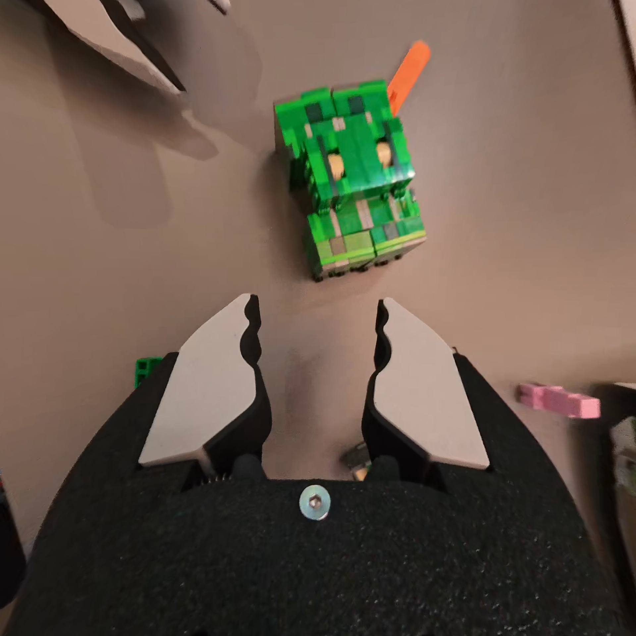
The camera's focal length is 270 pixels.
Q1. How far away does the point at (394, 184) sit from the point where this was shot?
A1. The depth of the point at (394, 184) is 14.4 cm.

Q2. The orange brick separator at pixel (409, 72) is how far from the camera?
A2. The scene depth at the orange brick separator at pixel (409, 72) is 20.0 cm.

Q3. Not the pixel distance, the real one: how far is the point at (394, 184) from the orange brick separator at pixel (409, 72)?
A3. The Euclidean distance from the point at (394, 184) to the orange brick separator at pixel (409, 72) measures 12.7 cm.

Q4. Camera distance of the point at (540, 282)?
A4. The depth of the point at (540, 282) is 21.9 cm.

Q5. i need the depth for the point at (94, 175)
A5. The point at (94, 175) appears at a camera distance of 18.2 cm.

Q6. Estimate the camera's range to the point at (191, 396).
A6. The distance between the lens and the point at (191, 396) is 7.4 cm.

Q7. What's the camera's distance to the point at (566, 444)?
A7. From the lens, the point at (566, 444) is about 22.2 cm away.

